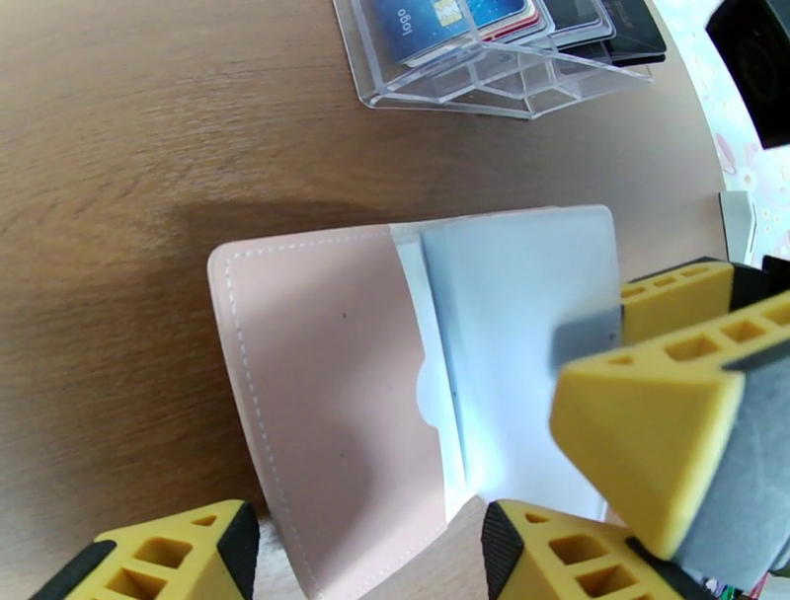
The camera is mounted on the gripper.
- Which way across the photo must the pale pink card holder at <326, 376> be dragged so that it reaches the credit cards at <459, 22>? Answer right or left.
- Right.
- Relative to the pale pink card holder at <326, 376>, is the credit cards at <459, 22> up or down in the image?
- Up.
